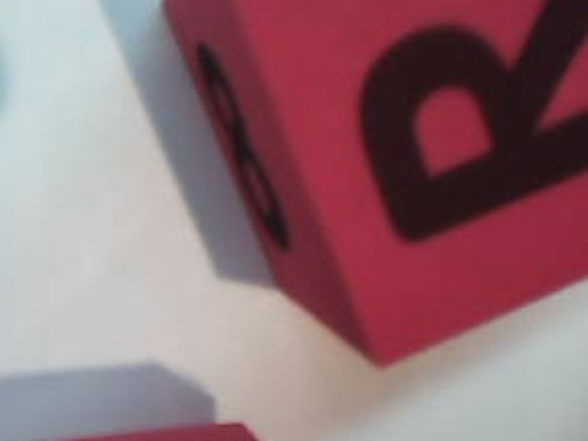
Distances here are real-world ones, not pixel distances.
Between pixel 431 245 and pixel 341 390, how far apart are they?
6.0 centimetres

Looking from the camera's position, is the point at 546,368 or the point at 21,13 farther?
the point at 546,368

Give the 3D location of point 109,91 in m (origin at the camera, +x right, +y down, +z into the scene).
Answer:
(-0.029, -0.020, 0.146)

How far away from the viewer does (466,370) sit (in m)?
0.166

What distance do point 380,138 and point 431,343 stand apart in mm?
24

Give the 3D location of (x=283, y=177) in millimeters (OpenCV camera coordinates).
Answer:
(-1, -5, 111)

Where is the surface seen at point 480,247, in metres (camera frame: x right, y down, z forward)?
(0.021, 0.003, 0.109)

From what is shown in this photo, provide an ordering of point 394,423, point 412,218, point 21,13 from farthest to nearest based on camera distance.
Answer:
point 394,423 → point 21,13 → point 412,218

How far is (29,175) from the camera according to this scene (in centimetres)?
14.4

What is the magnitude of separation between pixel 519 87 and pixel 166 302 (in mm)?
69

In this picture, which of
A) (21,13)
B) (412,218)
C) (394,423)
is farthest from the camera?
(394,423)

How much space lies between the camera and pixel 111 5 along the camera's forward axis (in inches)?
5.70

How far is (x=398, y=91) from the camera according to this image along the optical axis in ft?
0.342

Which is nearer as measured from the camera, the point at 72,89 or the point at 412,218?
the point at 412,218

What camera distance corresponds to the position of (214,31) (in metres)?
0.114

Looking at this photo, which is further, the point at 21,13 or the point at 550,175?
the point at 21,13

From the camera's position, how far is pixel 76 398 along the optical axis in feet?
0.491

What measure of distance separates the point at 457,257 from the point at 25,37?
7.6 cm

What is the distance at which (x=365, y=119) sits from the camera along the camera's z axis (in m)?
0.104

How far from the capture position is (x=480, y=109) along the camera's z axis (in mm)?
107

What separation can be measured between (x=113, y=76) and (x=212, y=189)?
0.93 inches

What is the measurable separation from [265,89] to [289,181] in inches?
0.49

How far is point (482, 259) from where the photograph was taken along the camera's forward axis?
0.109m
